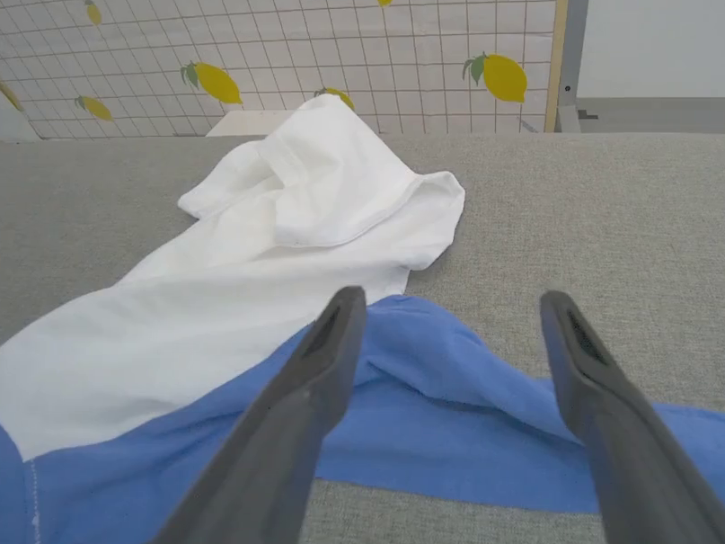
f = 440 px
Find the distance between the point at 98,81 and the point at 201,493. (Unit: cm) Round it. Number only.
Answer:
121
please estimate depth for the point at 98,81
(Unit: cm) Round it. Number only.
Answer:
104
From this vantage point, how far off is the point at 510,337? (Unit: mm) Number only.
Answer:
214
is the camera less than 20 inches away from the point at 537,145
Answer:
yes
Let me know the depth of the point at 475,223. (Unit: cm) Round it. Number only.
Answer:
28
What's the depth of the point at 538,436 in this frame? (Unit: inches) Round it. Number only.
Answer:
7
